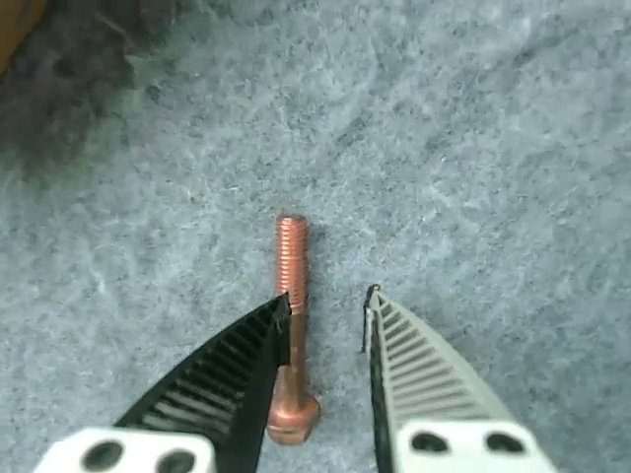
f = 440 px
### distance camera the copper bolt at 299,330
It's roughly 146 millimeters from the lens.

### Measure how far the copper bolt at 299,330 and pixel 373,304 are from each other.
My estimate is 37 millimeters.

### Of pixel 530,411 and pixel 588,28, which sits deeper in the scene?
That would be pixel 530,411.

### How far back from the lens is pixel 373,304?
Its depth is about 118 millimeters.

